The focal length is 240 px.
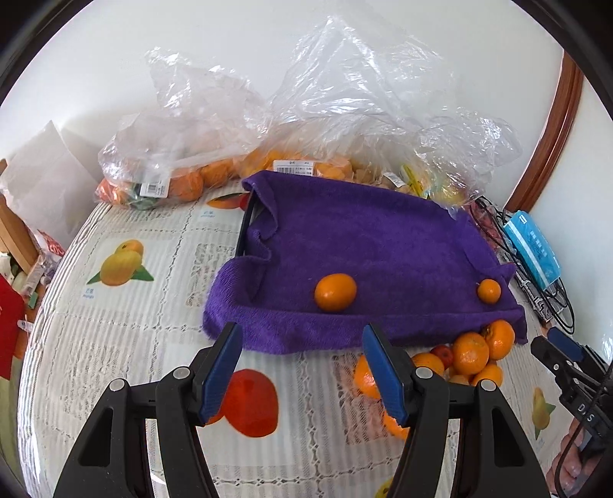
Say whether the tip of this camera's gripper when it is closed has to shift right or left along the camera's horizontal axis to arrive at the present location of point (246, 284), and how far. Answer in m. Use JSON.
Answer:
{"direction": "left", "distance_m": 0.044}

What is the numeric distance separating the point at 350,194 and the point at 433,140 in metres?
0.14

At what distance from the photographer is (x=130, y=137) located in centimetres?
17.8

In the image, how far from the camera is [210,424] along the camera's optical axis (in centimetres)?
12.9

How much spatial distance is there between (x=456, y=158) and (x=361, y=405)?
27.8cm

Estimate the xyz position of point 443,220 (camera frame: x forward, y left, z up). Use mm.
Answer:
(329, -230, 75)

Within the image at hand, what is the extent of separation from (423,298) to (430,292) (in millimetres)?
17

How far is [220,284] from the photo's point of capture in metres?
0.17

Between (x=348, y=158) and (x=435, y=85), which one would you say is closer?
(x=435, y=85)

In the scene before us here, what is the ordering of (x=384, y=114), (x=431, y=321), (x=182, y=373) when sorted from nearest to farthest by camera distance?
(x=182, y=373)
(x=384, y=114)
(x=431, y=321)

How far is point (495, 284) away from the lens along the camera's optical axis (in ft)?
0.74

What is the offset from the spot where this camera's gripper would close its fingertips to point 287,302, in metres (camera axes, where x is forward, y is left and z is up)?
(0.072, 0.012, 0.004)

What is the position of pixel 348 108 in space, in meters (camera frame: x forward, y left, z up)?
(0.149, -0.035, 0.121)

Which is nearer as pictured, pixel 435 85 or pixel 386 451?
pixel 386 451

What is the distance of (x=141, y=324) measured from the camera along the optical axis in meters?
0.17

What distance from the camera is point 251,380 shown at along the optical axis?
0.16 m

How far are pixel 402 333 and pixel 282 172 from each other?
0.823ft

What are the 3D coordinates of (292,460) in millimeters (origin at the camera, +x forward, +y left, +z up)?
(121, 7, -133)

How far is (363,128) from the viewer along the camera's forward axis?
0.823 ft

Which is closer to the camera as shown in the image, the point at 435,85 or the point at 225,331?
the point at 225,331

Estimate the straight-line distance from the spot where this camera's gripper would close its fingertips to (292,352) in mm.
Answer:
44

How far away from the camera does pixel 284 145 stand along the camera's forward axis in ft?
0.91

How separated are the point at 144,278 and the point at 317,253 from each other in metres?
0.18

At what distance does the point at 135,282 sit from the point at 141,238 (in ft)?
0.21

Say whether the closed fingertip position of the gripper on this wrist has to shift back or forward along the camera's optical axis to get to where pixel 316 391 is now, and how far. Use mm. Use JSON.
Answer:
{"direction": "forward", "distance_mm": 29}

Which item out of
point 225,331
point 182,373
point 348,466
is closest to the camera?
point 182,373

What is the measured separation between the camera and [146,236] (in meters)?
0.23
